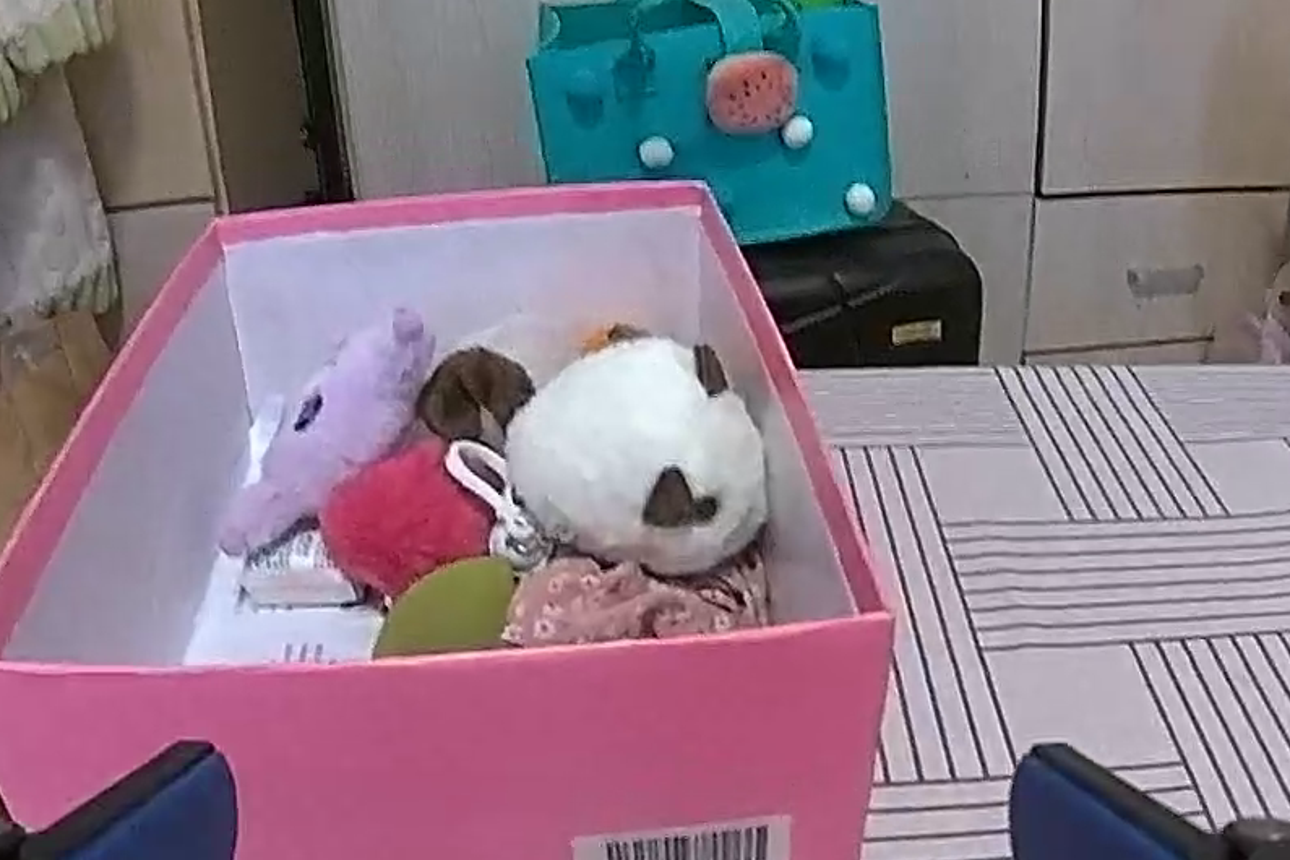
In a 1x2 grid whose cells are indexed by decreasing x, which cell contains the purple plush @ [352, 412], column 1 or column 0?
column 1
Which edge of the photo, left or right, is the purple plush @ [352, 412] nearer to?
left
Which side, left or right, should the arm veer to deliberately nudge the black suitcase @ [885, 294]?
right
